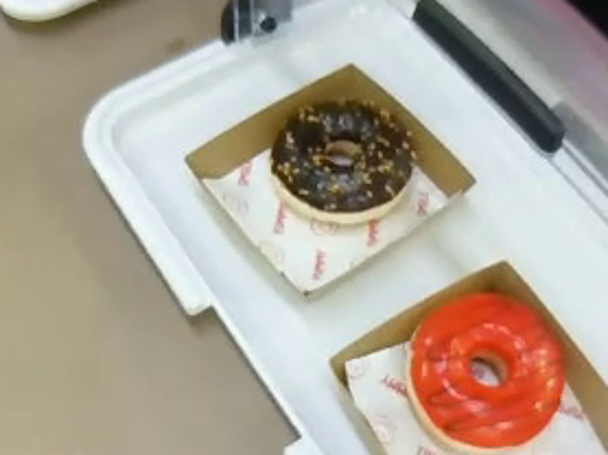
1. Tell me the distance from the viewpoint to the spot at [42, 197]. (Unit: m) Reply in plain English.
I'd estimate 0.528 metres.
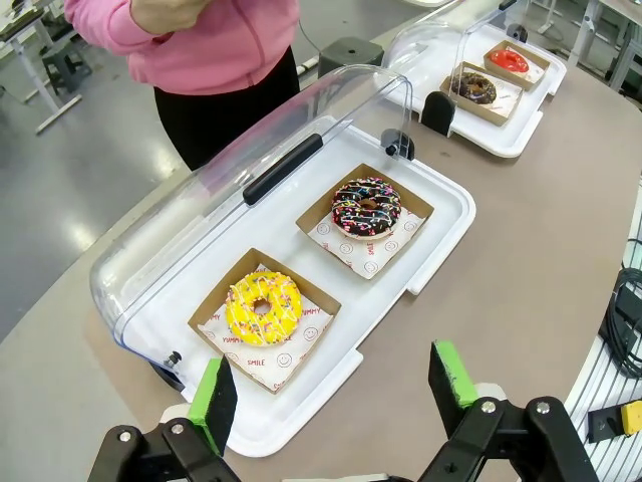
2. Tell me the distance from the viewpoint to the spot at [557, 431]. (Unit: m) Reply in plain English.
I'd estimate 0.073 metres.
